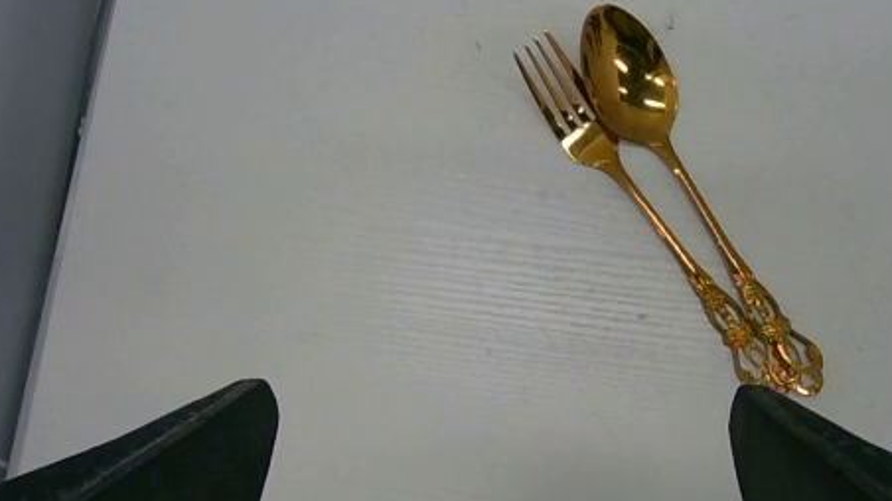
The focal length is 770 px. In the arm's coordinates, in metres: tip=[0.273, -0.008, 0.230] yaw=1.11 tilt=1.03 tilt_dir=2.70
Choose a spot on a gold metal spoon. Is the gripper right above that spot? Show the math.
Gold metal spoon: pixel (705, 215)
Where the gripper would land: (535, 413)
Error right in the image ≈ 0.080 m
Error up in the image ≈ 0.093 m
Image right, in the arm's axes = (cos(yaw), sin(yaw)) = (cos(1.11), sin(1.11)) = (0.445, 0.896)
Image up, in the arm's axes = (-sin(yaw), cos(yaw)) = (-0.896, 0.445)
Move = error right × image right + error up × image up = 0.080 × (0.445, 0.896) + 0.093 × (-0.896, 0.445) = (-0.048, 0.113) m
New position = tip + move = (0.273, -0.008) + (-0.048, 0.113) = (0.225, 0.105) m
Length of the move = √((-0.048)² + 0.113²) = 0.123 m
Lined up (within 0.02 m)? 0.123 ≥ 0.02, so no
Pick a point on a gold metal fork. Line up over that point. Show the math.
Gold metal fork: pixel (591, 144)
Where the gripper would land: (535, 413)
Error right in the image ≈ 0.026 m
Error up in the image ≈ 0.128 m
Image right, in the arm's axes = (cos(yaw), sin(yaw)) = (cos(1.11), sin(1.11)) = (0.445, 0.896)
Image up, in the arm's axes = (-sin(yaw), cos(yaw)) = (-0.896, 0.445)
Move = error right × image right + error up × image up = 0.026 × (0.445, 0.896) + 0.128 × (-0.896, 0.445) = (-0.103, 0.080) m
New position = tip + move = (0.273, -0.008) + (-0.103, 0.080) = (0.170, 0.072) m
Length of the move = √((-0.103)² + 0.080²) = 0.130 m
Lined up to begin with (within 0.02 m)? 0.130 ≥ 0.02, so no
